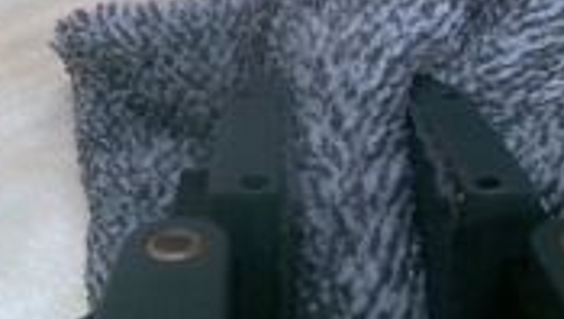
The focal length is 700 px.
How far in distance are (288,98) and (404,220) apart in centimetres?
1.9

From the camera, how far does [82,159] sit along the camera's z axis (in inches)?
4.84

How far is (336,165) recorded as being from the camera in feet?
0.250

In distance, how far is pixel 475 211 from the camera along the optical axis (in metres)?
0.065

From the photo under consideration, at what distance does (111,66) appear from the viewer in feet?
0.312

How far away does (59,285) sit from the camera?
11.9cm

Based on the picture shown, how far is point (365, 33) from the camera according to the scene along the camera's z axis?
0.082 m

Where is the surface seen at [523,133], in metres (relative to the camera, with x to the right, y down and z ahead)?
(0.029, -0.003, 0.085)

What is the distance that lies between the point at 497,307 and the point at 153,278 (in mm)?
34

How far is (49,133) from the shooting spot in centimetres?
12.7

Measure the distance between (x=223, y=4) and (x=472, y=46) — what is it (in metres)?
0.033

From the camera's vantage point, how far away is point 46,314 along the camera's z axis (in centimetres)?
11.7

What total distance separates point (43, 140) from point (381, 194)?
0.074 meters

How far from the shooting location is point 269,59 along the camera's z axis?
88mm

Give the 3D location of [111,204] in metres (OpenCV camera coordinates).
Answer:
(-0.024, 0.006, 0.101)

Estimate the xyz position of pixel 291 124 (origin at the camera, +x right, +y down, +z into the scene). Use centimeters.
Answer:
(0.1, -0.4, 8.0)
